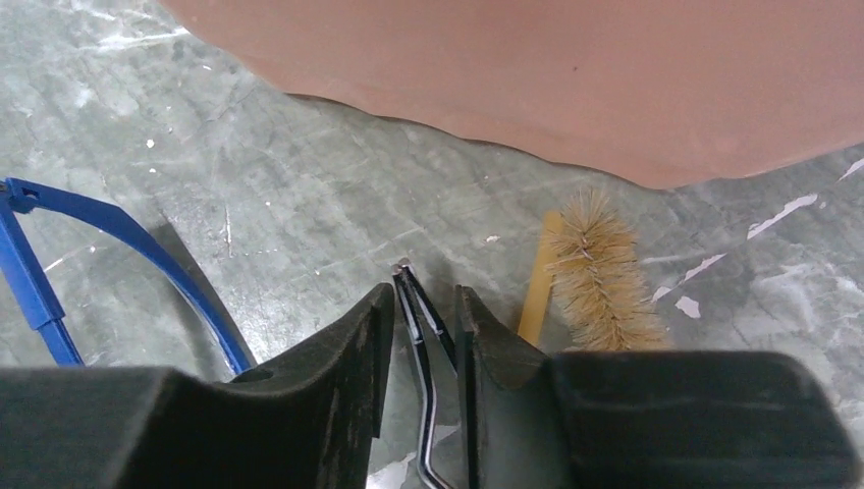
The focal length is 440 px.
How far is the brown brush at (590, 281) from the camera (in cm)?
14.7
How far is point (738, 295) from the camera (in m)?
0.155
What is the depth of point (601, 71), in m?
0.164
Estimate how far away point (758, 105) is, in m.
0.156
